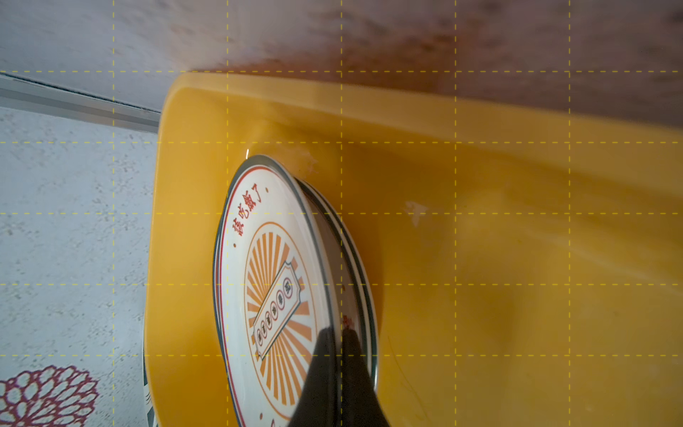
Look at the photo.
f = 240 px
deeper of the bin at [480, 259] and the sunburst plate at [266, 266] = sunburst plate
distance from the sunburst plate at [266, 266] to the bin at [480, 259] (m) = 0.124
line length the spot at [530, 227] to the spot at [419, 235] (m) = 0.043
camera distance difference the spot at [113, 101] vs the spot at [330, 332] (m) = 0.248
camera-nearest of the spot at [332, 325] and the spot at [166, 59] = spot at [332, 325]
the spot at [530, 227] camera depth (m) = 0.090
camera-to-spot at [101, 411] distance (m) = 0.445
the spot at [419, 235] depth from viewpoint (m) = 0.118
